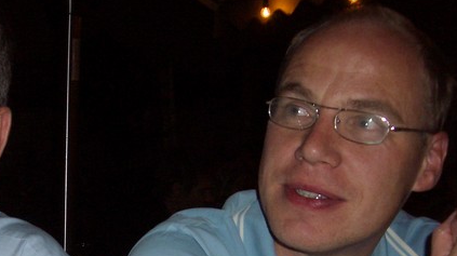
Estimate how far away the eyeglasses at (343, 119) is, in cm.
84.8
